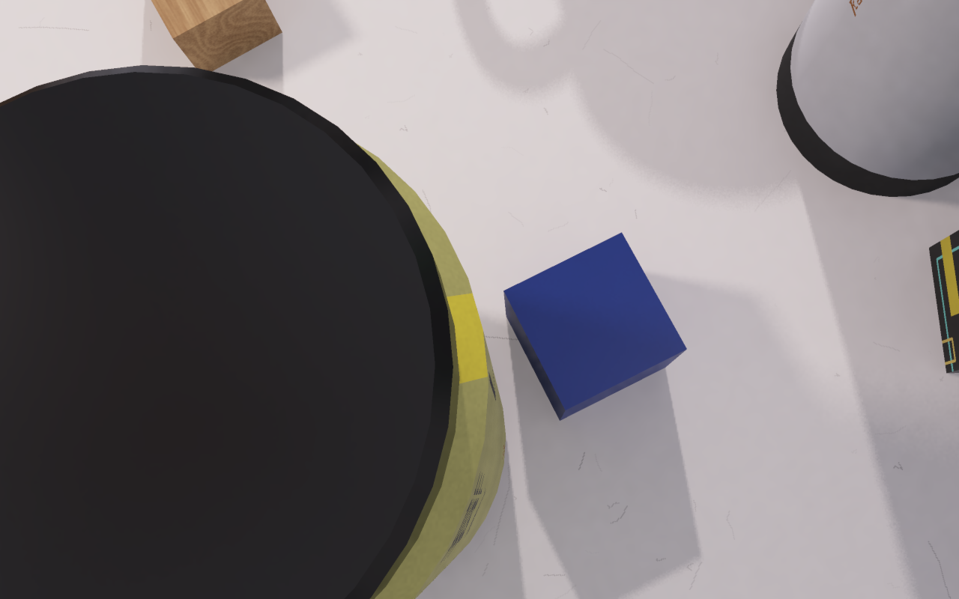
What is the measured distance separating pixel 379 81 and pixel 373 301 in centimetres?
18.6

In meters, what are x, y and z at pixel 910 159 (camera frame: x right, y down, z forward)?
(0.115, -0.038, 0.234)

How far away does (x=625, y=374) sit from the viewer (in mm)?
220

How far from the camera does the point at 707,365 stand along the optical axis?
0.254m

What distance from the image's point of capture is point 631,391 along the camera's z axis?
25.3cm

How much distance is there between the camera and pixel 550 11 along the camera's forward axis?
11.03 inches

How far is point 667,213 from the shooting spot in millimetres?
264

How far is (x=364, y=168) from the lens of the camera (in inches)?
4.33

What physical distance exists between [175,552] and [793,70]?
8.64 inches

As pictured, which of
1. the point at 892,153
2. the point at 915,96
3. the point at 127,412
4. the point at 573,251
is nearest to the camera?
the point at 127,412

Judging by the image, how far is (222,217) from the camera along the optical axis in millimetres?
109

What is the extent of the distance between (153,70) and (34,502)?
0.185 feet

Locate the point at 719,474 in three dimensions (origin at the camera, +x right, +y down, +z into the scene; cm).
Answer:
(6.8, 4.9, 24.7)

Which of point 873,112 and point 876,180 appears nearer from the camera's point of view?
point 873,112

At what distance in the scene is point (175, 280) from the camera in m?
0.108

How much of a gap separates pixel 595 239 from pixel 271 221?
0.546ft
